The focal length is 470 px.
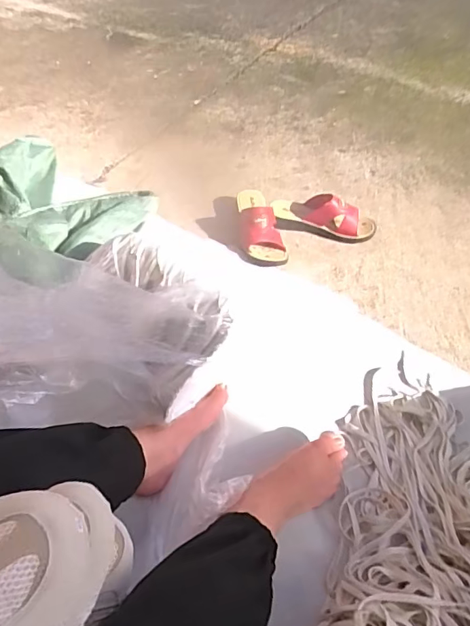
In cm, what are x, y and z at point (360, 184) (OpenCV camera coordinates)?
(32.2, -32.9, 120.5)

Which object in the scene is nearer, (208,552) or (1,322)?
(208,552)

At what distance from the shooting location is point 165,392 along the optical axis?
2.006 ft

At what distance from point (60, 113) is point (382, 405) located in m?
1.235

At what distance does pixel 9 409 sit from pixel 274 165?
88.5 cm

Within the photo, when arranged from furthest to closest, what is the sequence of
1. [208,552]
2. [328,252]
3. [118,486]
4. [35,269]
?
[328,252] → [35,269] → [118,486] → [208,552]

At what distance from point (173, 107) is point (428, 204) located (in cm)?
80.7

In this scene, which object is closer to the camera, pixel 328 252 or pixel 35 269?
pixel 35 269

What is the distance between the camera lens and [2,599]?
254 mm

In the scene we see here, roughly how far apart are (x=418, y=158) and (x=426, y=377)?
0.728 metres

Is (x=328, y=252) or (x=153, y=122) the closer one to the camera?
(x=328, y=252)

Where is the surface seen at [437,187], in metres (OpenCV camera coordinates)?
(0.518, -0.323, 1.207)

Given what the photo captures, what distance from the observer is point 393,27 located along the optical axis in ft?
6.694

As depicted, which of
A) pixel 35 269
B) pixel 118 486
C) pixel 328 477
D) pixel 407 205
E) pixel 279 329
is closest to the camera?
pixel 118 486

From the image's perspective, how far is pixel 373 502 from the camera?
0.669 m

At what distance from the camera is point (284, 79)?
1.611 m

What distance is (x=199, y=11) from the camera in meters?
2.005

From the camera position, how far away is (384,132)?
1.374m

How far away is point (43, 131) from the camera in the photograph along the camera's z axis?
4.302ft

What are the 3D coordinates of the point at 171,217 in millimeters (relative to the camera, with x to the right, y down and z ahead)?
(-147, -220, 1088)

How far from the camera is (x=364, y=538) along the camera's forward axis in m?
0.625

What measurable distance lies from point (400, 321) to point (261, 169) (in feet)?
1.811

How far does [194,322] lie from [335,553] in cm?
36.3
